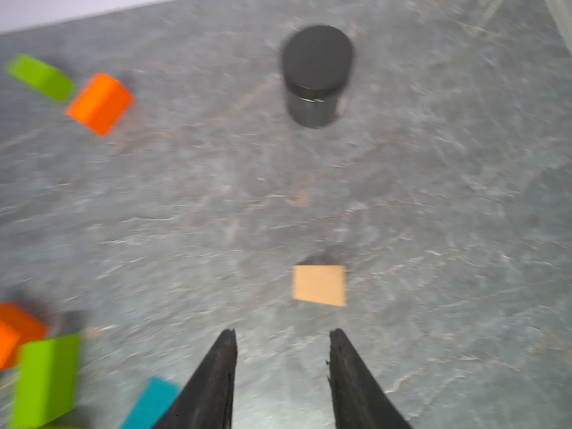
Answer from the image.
Input: Which of these is closer to the viewer: the teal block at <160, 394> or the green wooden brick at <26, 69>?
Output: teal block
